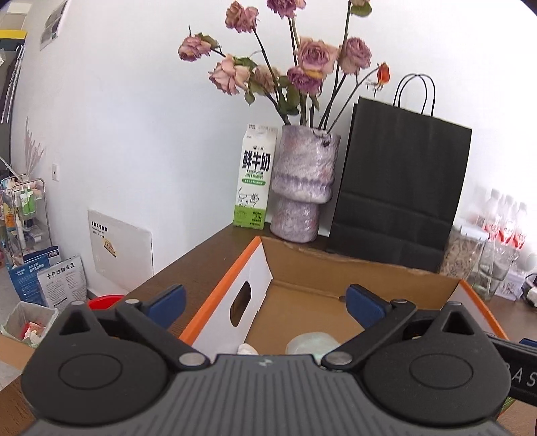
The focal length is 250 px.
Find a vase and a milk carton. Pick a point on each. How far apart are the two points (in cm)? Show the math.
Vase: at (304, 168), depth ~ 47.0 cm
Milk carton: at (260, 138), depth ~ 51.6 cm
Offset across the image ~ 11.6 cm
Depth offset = 51.6 - 47.0 = 4.6 cm
Total distance = sqrt(offset across the image**2 + depth offset**2) = sqrt(11.6**2 + 4.6**2) = 12.5 cm
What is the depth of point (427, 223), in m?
0.427
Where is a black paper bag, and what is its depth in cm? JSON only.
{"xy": [405, 165], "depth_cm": 42.3}
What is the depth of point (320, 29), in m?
0.469
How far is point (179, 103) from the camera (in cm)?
64.7
